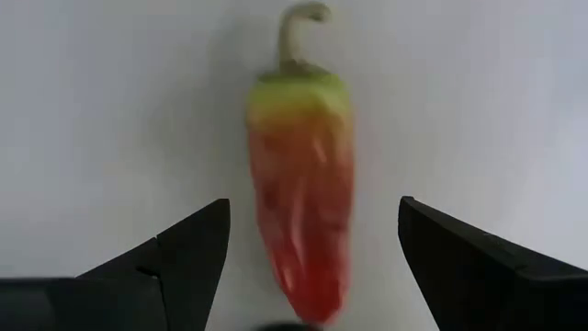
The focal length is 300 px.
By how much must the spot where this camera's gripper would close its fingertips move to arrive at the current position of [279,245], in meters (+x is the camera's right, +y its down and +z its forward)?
(-0.015, 0.012, 0.003)

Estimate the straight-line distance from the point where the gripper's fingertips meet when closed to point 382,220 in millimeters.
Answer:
46

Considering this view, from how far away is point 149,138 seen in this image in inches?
4.68

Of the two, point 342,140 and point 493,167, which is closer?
point 342,140

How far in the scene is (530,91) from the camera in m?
0.122

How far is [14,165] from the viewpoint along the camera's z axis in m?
0.120

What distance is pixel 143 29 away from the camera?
104mm

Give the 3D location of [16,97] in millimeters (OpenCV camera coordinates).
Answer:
(-103, -24, 110)

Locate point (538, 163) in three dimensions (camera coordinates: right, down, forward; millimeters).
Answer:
(113, 0, 135)

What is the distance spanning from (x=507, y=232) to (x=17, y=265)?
237 millimetres

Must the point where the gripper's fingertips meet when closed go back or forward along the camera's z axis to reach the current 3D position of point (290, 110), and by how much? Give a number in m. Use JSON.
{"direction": "back", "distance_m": 0.019}

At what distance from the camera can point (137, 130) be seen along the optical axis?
0.117m

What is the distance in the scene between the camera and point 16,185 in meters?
0.123

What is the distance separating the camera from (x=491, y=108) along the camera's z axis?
124mm

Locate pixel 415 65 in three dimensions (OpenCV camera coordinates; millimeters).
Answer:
(48, -38, 115)

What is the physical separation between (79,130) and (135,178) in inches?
1.09

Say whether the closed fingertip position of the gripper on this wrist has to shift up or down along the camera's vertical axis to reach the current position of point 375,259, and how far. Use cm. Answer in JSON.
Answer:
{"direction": "down", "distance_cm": 3.0}

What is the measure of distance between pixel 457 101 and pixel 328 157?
0.064 m

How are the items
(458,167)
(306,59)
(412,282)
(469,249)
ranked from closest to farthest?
1. (469,249)
2. (306,59)
3. (458,167)
4. (412,282)

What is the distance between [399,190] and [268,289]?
3.21 inches

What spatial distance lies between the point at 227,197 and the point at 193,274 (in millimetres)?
59

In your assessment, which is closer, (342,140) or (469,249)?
(469,249)

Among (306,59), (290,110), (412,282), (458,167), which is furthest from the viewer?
(412,282)

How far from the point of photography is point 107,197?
12.7cm

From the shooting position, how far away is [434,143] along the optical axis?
12.8cm

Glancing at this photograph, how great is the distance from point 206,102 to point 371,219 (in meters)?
0.090

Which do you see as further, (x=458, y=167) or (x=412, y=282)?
(x=412, y=282)
